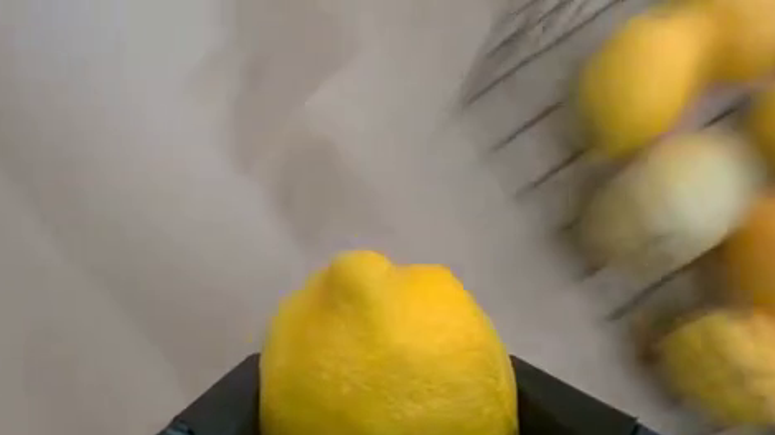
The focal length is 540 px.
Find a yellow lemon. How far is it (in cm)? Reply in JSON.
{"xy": [736, 363], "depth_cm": 23.7}
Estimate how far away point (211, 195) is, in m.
0.268
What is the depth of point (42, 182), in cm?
26.2
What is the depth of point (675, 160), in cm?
23.3
